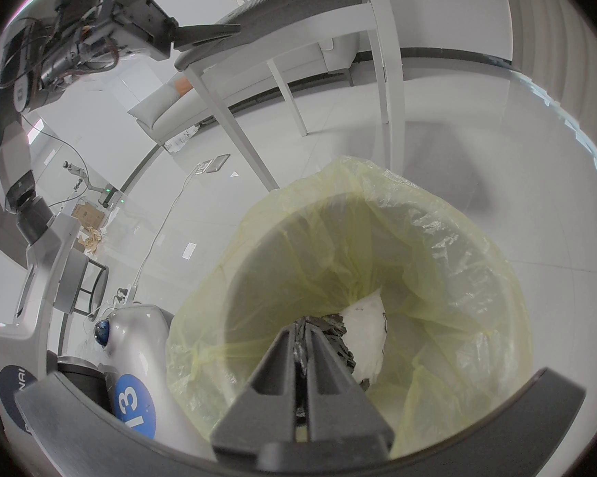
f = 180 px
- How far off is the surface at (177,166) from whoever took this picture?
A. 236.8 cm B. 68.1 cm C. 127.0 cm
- C.
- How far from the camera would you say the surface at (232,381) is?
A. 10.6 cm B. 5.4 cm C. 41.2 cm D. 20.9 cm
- A.
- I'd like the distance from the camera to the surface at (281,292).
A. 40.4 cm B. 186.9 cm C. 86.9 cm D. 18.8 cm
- D.
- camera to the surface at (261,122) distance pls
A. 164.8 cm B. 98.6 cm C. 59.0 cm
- B.
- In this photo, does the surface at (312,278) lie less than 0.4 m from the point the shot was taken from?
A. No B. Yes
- B.
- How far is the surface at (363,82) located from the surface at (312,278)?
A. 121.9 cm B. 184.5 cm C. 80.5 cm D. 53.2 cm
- A.
